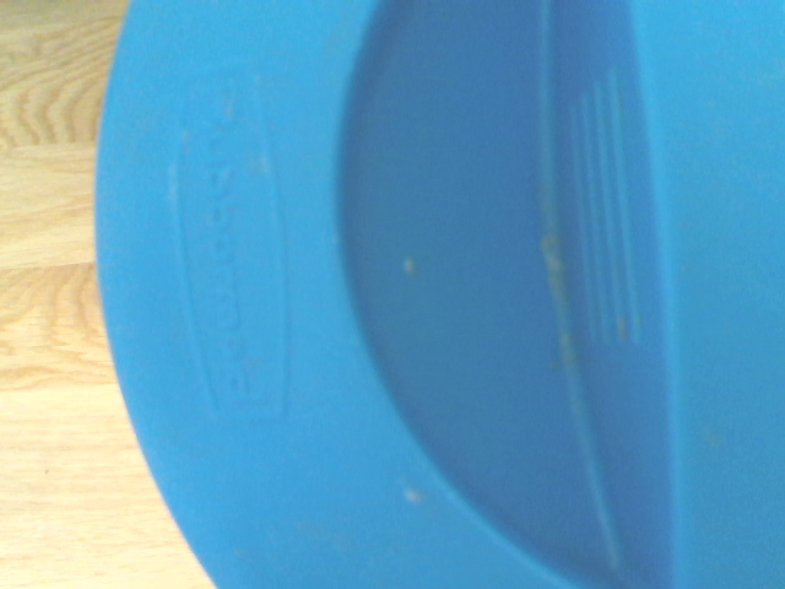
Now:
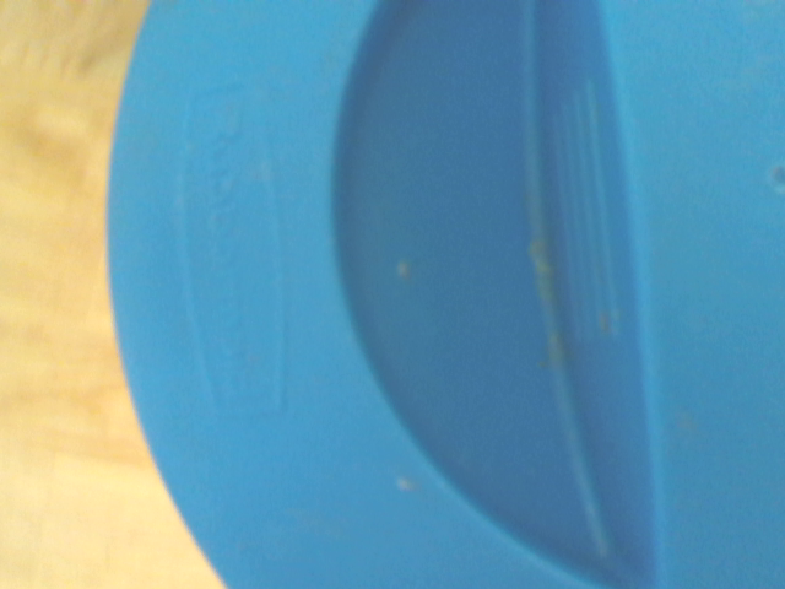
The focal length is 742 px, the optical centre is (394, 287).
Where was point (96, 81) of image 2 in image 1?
out of view
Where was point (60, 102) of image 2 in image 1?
out of view
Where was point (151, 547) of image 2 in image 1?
[91, 452]
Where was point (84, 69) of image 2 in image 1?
out of view
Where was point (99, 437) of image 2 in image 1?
[12, 358]
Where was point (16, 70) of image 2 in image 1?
out of view
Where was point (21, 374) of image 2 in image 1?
out of view
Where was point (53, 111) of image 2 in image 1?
out of view
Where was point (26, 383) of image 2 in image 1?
out of view
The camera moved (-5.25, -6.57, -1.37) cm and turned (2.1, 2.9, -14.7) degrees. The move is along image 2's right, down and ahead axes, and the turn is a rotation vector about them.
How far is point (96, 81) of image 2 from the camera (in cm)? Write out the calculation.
In image 1: out of view, so can't triangulate
Depth by eye ≈ 32.1 cm
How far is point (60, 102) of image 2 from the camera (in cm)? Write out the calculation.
In image 1: out of view, so can't triangulate
Depth by eye ≈ 31.9 cm
